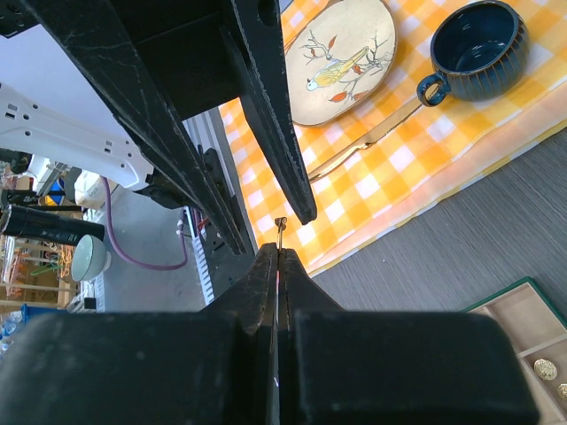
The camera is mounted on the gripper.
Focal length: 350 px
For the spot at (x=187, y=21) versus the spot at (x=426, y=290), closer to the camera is the spot at (x=187, y=21).
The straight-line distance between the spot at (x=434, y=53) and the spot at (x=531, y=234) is 0.20 metres.
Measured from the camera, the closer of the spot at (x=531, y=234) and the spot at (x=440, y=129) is the spot at (x=531, y=234).
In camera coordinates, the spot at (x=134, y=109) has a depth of 0.12 metres.
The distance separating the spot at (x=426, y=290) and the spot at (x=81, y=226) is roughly 0.79 metres.
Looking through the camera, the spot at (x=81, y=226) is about 0.83 metres away.
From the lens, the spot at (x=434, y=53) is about 0.35 metres away.
